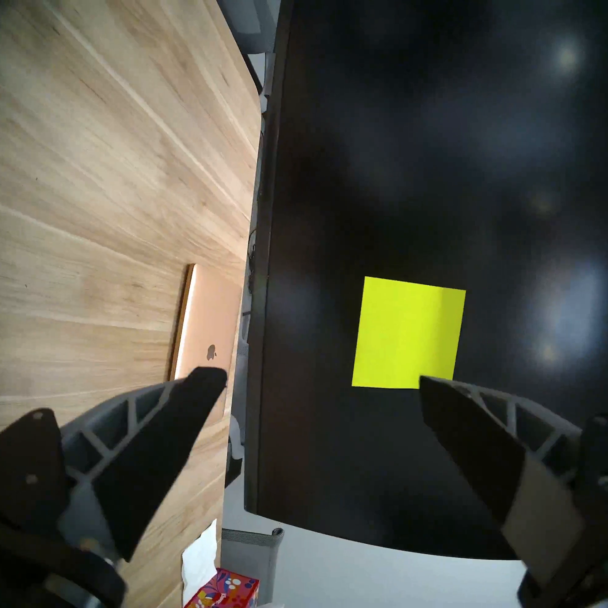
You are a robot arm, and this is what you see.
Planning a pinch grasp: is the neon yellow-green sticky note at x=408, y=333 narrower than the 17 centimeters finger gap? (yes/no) yes
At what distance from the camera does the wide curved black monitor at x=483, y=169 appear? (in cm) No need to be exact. 21 centimeters
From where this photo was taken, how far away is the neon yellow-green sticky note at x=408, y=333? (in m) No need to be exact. 0.21 meters
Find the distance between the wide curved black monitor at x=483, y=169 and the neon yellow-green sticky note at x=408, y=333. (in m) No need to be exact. 0.13 meters
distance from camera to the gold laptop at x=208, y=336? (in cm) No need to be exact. 56 centimeters
